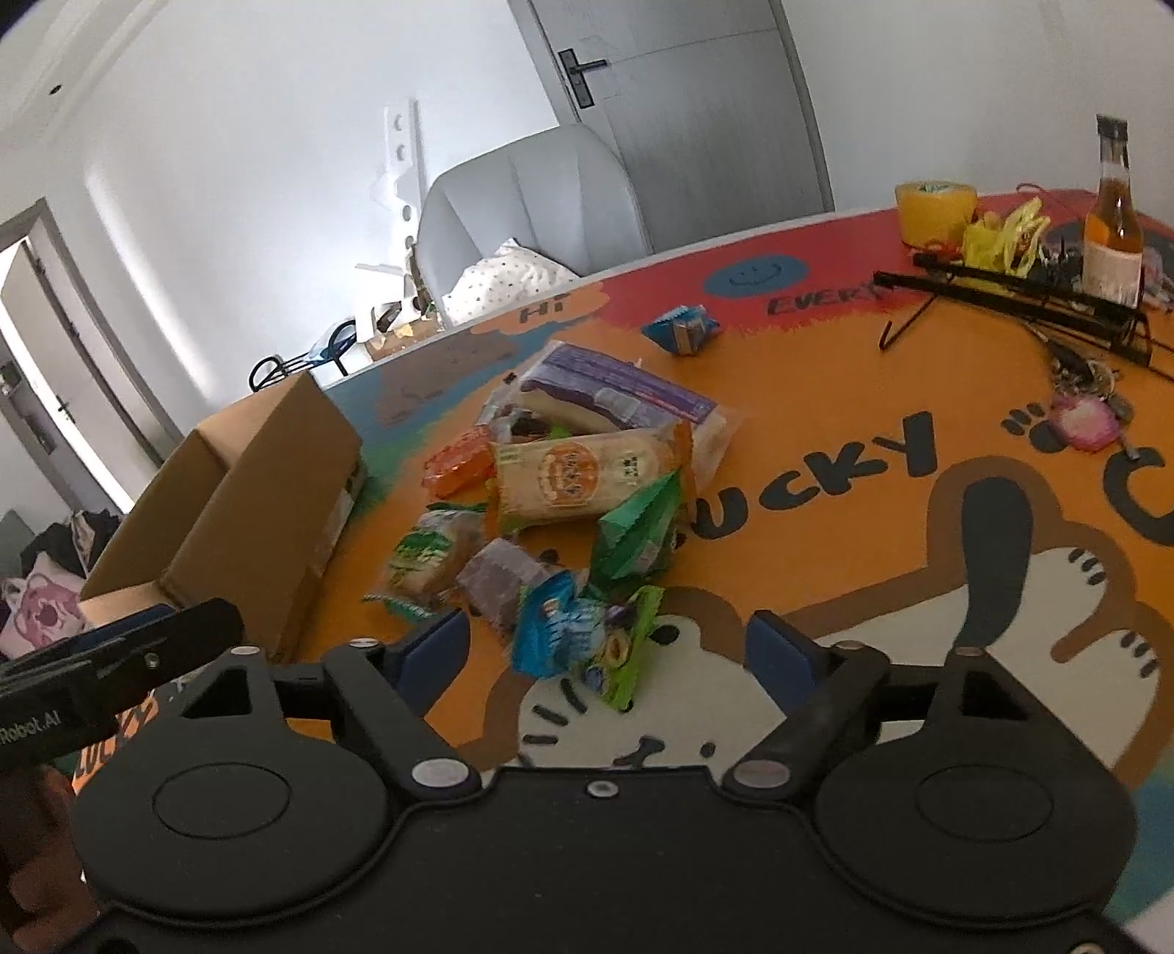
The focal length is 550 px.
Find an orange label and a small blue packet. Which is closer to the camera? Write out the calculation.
Orange label: at (569, 475), depth ~ 26.0 cm
Small blue packet: at (682, 332), depth ~ 36.0 cm
Comparison: 26.0 < 36.0
Answer: orange label
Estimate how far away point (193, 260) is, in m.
1.89
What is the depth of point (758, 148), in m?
1.67
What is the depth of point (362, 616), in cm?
29.4
